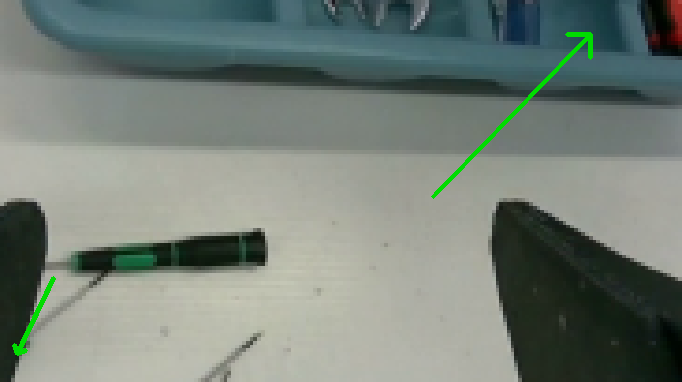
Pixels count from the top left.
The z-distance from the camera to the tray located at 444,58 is 37 cm.
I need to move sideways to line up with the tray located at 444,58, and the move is 8 cm right.
